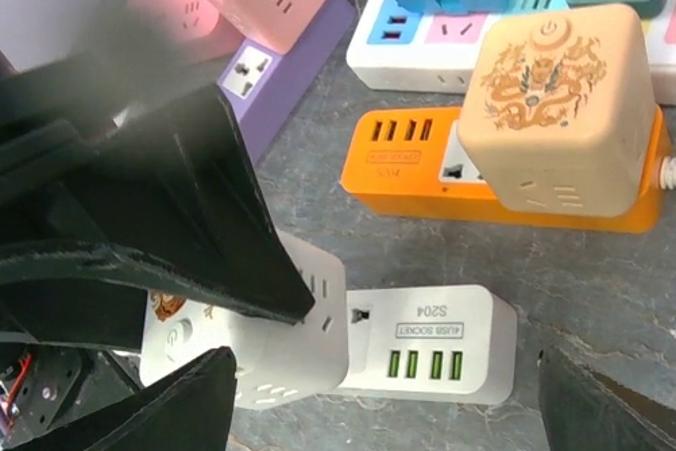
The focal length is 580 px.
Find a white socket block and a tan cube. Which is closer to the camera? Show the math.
White socket block: at (435, 331), depth ≈ 26.1 cm
Tan cube: at (559, 108), depth ≈ 19.2 cm
Comparison: 19.2 < 26.1
Closer: tan cube
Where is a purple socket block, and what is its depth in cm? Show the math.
Pixel: (265, 80)
Endpoints: (245, 41), (309, 85)
Apparent size = √((309 − 245)² + (85 − 41)²) = 78 px
Actual size ≈ 5.6 cm
Distance from the camera = focal length × actual size / apparent size = 580 × 5.6 / 78 = 41.6 cm
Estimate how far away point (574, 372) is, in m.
0.12
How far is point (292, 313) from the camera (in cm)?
19.7
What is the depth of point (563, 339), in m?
0.26
